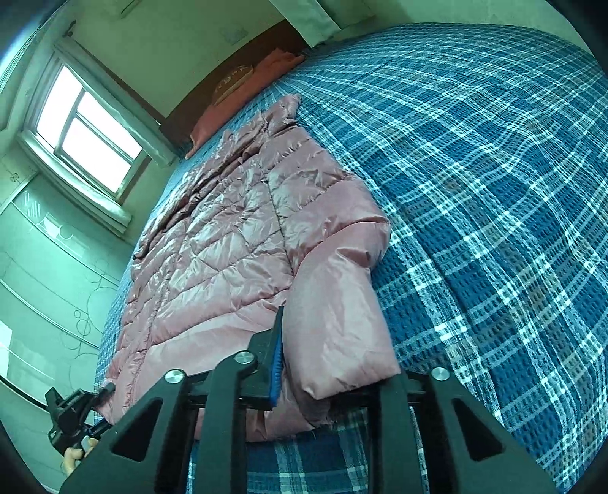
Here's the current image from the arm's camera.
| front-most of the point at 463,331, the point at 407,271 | the point at 463,331 |
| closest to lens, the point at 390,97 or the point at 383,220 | the point at 383,220 |
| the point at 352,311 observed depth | 83 mm |
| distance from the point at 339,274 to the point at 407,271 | 51 mm |
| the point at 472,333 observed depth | 87 mm |
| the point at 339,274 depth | 96 mm |
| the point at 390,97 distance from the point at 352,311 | 279 mm |
